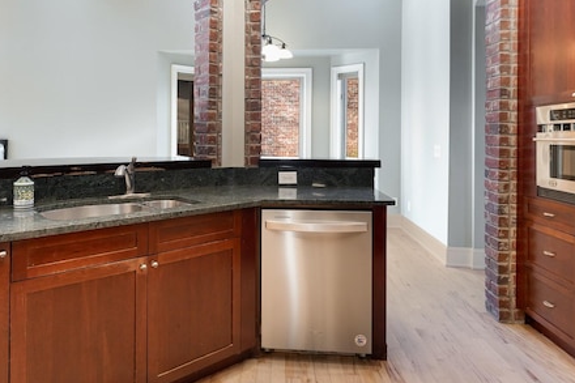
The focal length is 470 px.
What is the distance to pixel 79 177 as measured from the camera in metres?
2.45

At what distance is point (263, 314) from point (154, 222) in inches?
36.2

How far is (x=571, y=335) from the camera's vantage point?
108 inches

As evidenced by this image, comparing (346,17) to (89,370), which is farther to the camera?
(346,17)

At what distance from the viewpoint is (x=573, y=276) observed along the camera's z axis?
2.70 metres

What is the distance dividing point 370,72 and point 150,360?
5033 mm

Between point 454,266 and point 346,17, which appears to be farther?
point 346,17

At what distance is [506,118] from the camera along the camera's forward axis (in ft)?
10.5

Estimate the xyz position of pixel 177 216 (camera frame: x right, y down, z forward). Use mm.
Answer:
(-502, 111, 2121)

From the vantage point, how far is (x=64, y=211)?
2.26m

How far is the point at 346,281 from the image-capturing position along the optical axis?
2.63 meters

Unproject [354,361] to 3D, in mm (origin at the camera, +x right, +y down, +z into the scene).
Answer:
(365, 933, 2715)

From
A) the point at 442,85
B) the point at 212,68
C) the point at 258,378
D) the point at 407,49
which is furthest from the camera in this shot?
the point at 407,49

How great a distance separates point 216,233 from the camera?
7.77 ft

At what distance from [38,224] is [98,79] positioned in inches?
158

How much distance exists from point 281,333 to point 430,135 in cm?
313

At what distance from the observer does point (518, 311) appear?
3.30 meters

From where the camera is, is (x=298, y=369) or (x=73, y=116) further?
(x=73, y=116)

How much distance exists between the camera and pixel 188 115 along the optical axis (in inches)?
235

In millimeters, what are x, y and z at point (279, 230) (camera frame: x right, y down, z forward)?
(-50, 209, 2585)

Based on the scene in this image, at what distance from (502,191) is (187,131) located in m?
3.93

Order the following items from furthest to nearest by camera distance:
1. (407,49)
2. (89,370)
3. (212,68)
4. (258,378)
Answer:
1. (407,49)
2. (212,68)
3. (258,378)
4. (89,370)

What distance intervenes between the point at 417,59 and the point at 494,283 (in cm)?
295
